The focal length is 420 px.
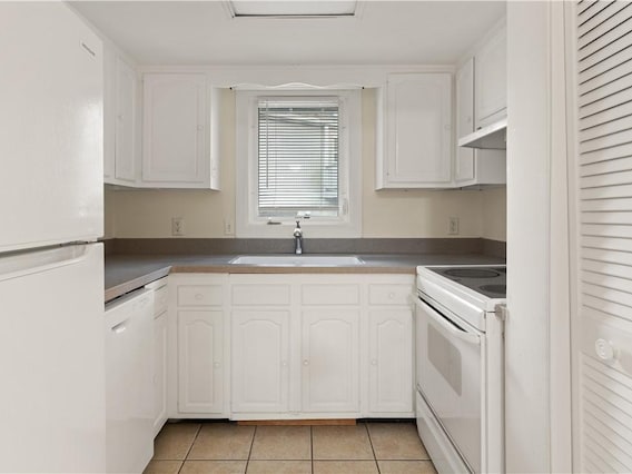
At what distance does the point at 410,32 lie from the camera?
2.15 metres

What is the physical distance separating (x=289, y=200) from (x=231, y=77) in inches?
34.6

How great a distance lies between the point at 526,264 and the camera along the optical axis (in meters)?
1.17

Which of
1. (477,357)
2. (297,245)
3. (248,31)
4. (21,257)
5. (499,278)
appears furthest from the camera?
(297,245)

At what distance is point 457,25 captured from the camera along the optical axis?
2083 mm

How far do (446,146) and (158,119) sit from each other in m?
1.77

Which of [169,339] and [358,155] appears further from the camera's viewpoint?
[358,155]

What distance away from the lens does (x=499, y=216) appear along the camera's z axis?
2587 mm

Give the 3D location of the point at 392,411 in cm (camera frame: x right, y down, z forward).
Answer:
(40, 93, 222)

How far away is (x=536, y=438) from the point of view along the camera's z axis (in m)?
1.12

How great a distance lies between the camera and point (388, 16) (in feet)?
6.47

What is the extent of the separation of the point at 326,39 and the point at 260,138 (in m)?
0.87

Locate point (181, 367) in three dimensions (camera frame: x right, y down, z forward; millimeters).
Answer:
(-710, 691, 2169)

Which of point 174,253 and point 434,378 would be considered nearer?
point 434,378

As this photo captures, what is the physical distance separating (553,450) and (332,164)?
2.17m

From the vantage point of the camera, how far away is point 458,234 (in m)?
2.86

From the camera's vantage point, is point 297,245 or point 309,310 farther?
point 297,245

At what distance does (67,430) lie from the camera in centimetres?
83

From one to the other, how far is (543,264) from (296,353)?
1.42 m

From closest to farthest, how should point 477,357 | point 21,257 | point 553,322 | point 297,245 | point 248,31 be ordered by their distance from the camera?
point 21,257 → point 553,322 → point 477,357 → point 248,31 → point 297,245

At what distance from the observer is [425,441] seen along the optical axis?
2.02m

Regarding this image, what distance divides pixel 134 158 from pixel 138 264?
2.22 feet

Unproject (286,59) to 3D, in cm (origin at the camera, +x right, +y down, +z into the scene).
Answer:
(-18, -106, 247)
